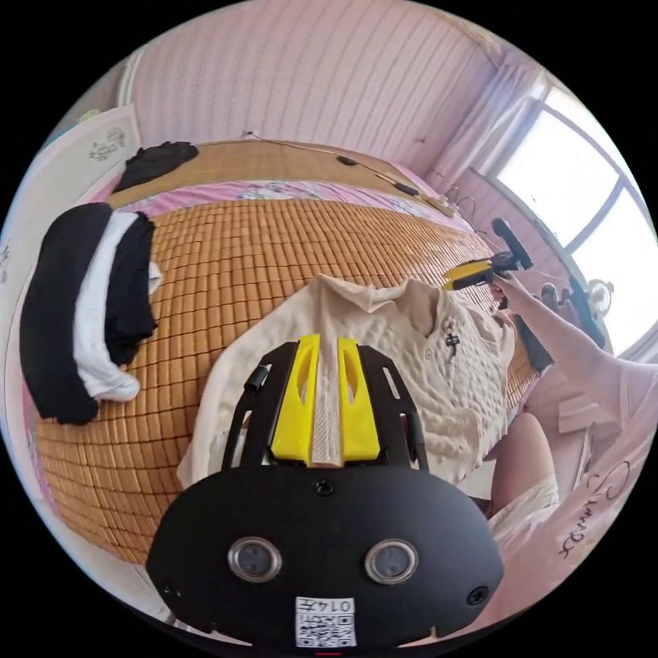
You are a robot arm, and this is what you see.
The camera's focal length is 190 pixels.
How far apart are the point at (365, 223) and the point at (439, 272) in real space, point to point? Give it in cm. 27.4 centimetres
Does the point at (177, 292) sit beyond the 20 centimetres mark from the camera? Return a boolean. true
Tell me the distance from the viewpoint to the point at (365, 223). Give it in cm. 53.5 centimetres
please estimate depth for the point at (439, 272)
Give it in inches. 20.8 inches
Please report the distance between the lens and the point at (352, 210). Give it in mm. 554 millimetres
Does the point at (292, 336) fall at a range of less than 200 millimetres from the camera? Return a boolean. false
